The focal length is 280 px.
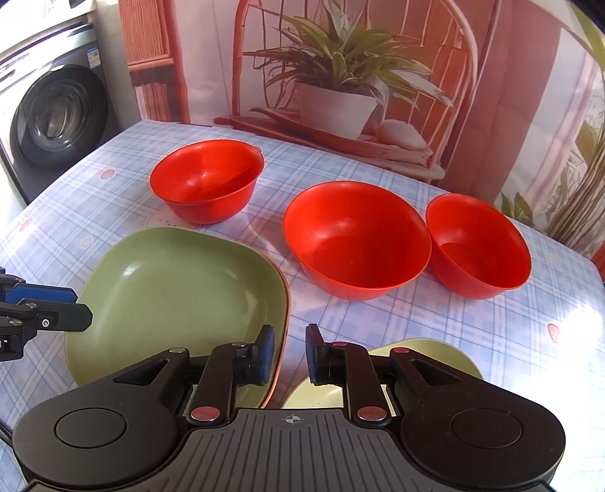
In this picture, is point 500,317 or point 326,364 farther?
point 500,317

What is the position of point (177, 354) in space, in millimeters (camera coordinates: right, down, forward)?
(-36, 29, 83)

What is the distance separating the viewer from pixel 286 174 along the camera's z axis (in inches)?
13.69

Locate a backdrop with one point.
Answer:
[340, 76]

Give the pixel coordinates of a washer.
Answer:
(52, 113)

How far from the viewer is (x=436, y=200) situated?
0.806 ft

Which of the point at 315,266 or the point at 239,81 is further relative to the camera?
the point at 239,81

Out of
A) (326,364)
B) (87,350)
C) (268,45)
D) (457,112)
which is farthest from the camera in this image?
(268,45)

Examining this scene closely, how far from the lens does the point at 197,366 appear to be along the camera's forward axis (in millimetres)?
82

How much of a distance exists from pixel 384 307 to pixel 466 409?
183 millimetres

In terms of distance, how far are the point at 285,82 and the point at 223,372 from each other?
50.2 centimetres

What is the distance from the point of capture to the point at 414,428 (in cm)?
4.9

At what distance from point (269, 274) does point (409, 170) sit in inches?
16.20

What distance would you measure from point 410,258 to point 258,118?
1.466ft

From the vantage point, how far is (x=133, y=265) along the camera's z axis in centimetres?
19.1

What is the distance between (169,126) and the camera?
468 millimetres

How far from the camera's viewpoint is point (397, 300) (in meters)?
0.235

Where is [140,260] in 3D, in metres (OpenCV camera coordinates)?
(-0.112, -0.003, 0.193)

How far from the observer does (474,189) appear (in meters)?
0.437
